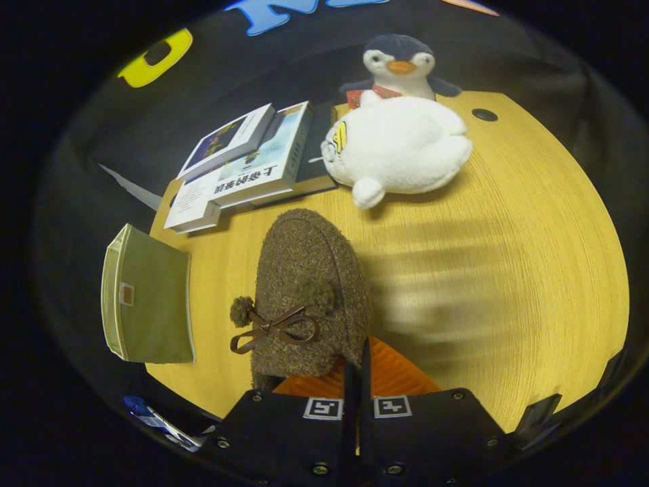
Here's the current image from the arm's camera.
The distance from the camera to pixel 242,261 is 36.4 cm.
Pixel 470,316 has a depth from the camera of 20.4 cm.
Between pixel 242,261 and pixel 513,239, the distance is 41.5 cm.
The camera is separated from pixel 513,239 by 21.1 cm.
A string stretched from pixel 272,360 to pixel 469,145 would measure 29.7 cm.
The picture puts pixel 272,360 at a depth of 10.5 cm.
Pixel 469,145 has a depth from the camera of 19.3 cm.
